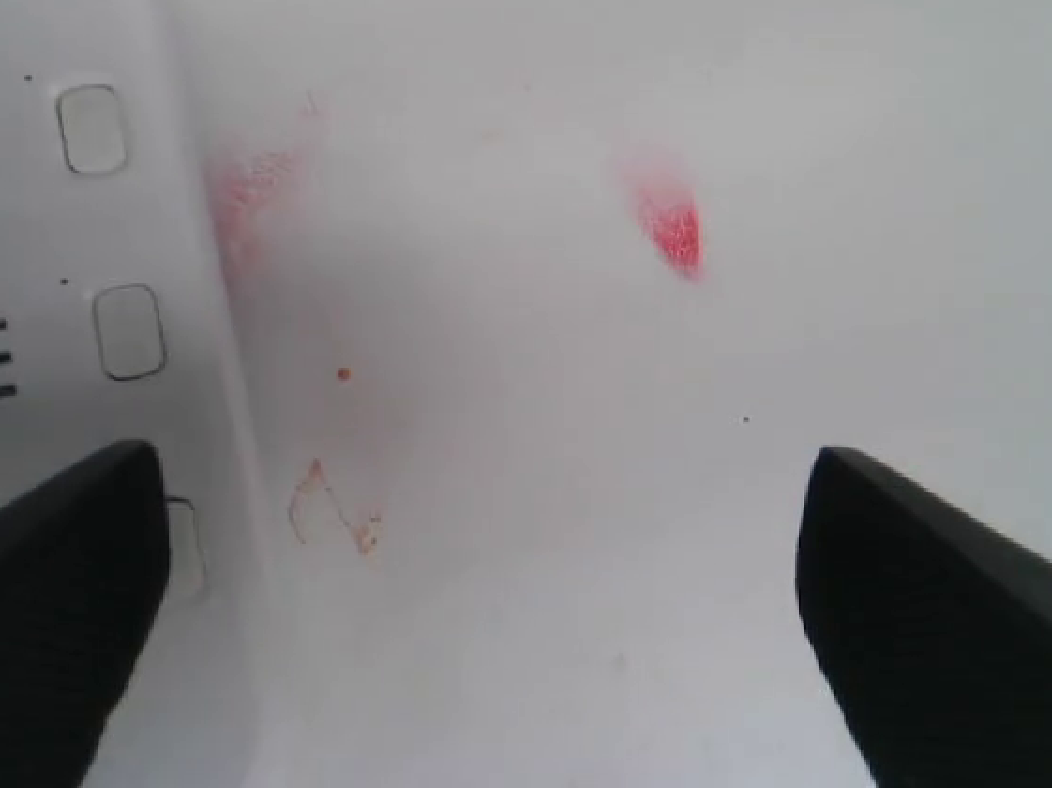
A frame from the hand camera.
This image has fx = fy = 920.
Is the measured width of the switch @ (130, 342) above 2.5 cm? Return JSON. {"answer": false}
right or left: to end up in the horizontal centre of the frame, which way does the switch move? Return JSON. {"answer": "right"}
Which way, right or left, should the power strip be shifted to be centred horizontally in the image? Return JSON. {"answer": "right"}
